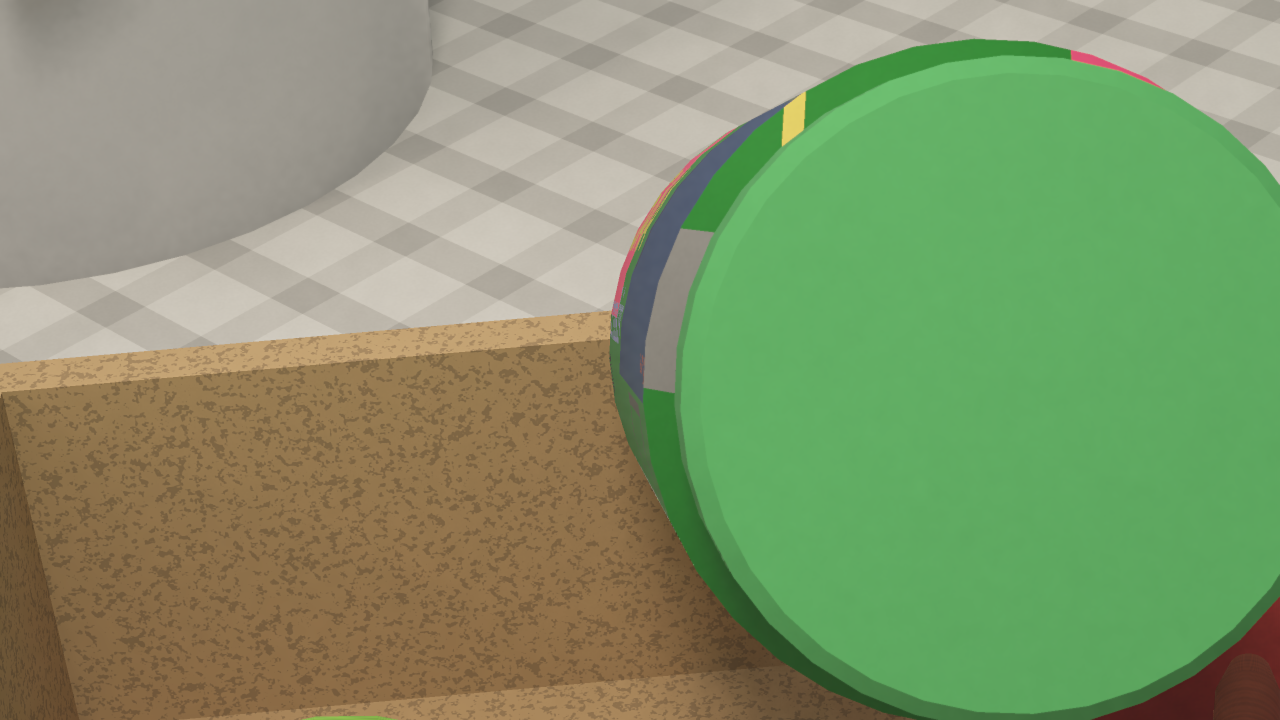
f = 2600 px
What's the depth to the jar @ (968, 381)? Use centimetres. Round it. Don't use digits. twenty-eight centimetres
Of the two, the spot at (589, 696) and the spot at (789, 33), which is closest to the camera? the spot at (589, 696)
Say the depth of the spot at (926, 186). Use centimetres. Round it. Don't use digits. twenty-eight centimetres
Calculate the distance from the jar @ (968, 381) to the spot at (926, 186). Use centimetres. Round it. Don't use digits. two centimetres
